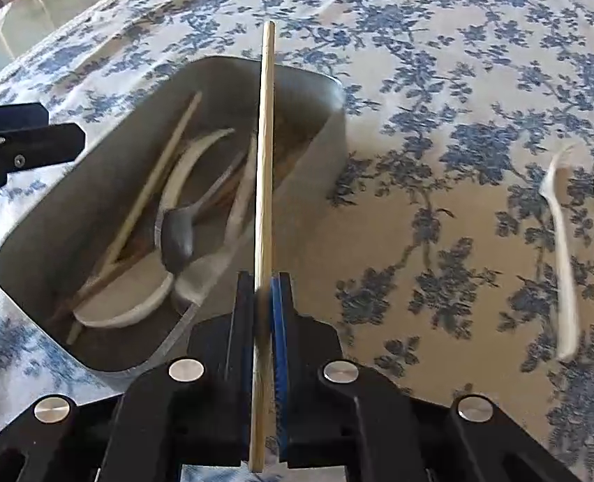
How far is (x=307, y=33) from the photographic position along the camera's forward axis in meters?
0.39

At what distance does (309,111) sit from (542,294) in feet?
0.61

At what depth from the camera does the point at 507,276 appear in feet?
0.72

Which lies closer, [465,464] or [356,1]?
[465,464]

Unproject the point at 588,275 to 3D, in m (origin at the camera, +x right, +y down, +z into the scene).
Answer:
(0.171, 0.026, 0.210)

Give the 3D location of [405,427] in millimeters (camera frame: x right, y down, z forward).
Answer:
(20, 34, 70)

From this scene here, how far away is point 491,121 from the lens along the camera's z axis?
0.29 metres

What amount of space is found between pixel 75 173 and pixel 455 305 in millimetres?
223

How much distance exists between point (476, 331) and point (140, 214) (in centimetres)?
20.4

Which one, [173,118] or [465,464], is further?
[173,118]

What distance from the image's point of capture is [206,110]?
30.0 centimetres

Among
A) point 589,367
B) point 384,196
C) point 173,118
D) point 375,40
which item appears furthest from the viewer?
point 375,40

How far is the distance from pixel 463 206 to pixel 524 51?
0.22 m

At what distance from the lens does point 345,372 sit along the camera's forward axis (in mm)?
86

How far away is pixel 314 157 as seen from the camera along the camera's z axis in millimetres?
217

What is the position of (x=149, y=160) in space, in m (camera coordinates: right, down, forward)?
(-0.100, -0.053, 0.274)

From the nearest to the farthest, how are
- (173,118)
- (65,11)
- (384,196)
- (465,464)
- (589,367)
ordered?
(465,464)
(589,367)
(384,196)
(173,118)
(65,11)

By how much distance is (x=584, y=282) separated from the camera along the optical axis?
0.21 meters

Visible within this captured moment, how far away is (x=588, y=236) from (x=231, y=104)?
26.3cm

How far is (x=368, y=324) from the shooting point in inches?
8.38

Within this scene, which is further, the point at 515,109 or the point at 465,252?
the point at 515,109

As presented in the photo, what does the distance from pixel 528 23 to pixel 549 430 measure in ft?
1.35

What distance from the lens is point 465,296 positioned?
0.706ft
